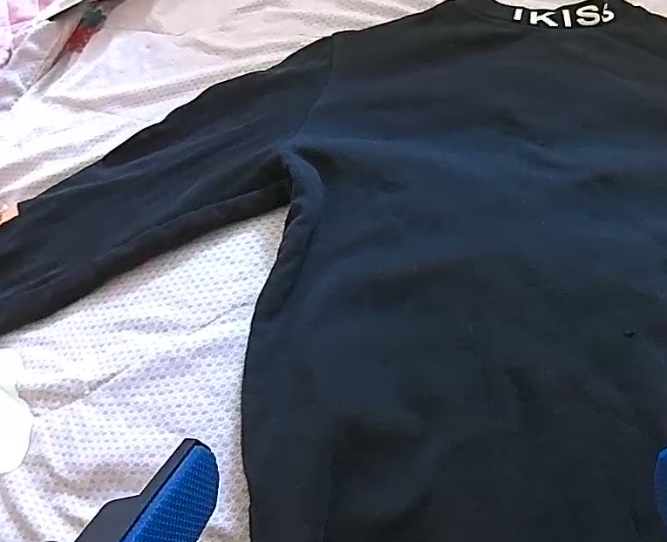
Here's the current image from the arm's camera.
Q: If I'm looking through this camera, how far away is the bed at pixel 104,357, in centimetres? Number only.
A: 29.0
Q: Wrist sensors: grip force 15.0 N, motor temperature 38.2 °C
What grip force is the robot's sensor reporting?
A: The grip force reading is 15.0 N.
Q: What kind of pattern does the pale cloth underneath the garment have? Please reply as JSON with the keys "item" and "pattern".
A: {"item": "pale cloth", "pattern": "small repeated dots"}
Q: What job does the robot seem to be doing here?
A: Probably folding or handling clothing
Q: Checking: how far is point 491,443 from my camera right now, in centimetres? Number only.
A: 21.2
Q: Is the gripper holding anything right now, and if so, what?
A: Nothing, it looks empty
